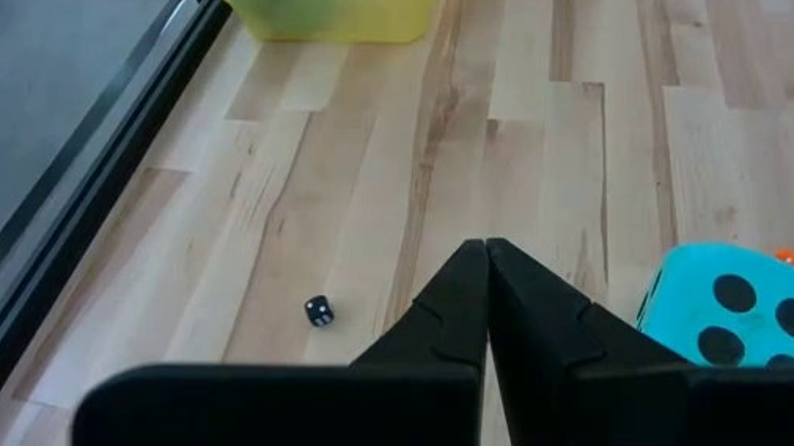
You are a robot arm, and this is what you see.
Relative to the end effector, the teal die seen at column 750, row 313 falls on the right.
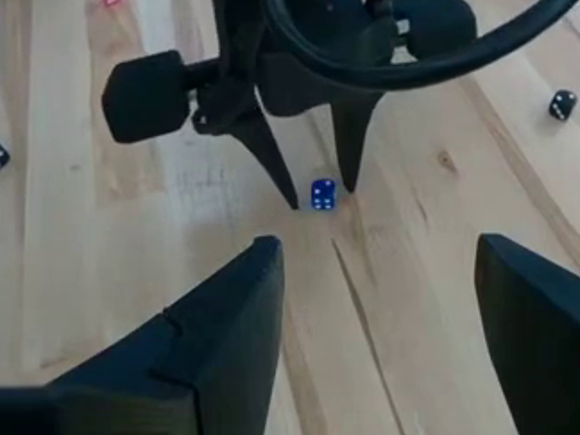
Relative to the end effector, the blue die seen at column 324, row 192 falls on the left.
